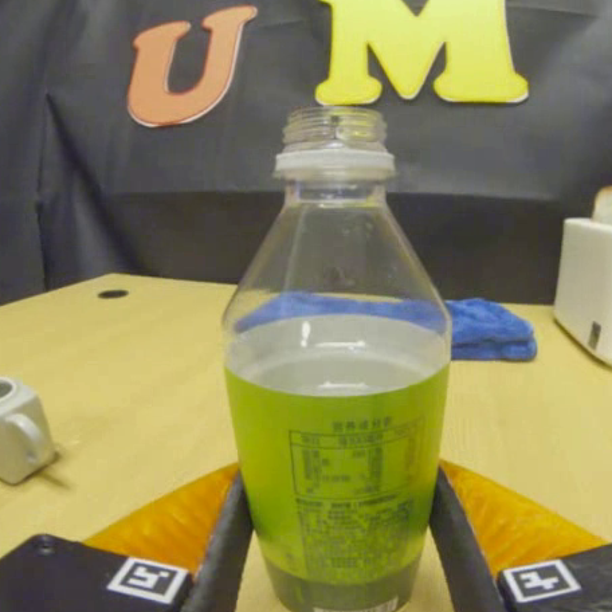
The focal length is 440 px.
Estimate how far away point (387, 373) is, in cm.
9.7
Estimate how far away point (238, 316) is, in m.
0.105
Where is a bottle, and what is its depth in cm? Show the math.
Location: (336, 312)
Edge pixels: (227, 369), (447, 369)
Size in pixels = 447 − 227 = 220 px
Real size ≈ 5.3 cm
Depth = focal length × real size ÷ size in pixels = 440 × 5.3 ÷ 220 = 10.6 cm
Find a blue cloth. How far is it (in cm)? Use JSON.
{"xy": [490, 332], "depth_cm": 43.6}
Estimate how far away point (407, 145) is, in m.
0.650
